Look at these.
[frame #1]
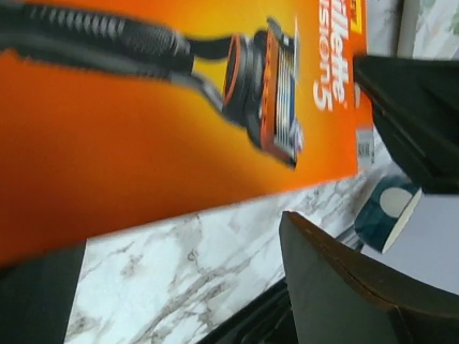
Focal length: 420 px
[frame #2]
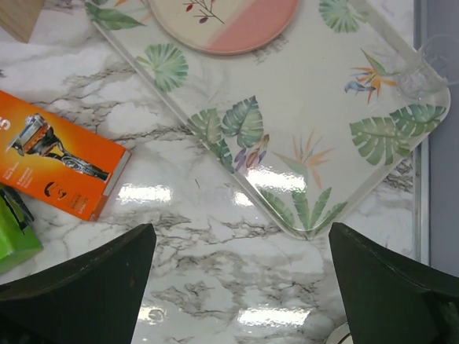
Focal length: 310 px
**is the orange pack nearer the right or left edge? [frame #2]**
left

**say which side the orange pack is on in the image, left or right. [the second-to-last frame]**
left

